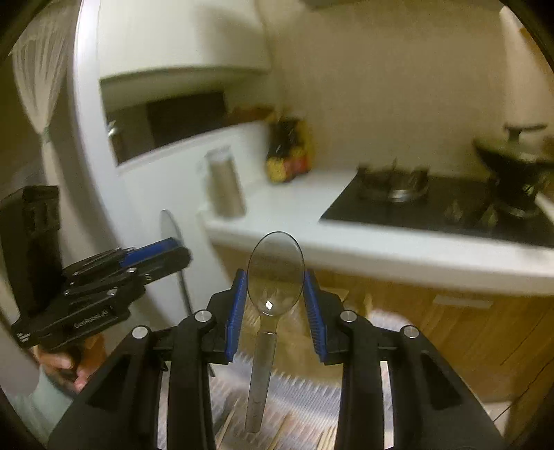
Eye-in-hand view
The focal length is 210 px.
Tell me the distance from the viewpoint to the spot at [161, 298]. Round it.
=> Depth: 52 centimeters.
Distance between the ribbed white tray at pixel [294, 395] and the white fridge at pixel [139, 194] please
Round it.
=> ~54 centimeters
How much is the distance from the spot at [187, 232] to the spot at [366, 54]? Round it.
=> About 92 centimeters apart.
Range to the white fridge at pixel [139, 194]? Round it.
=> About 45 centimeters from the camera.
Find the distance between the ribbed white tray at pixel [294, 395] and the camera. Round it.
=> About 25 centimeters from the camera.
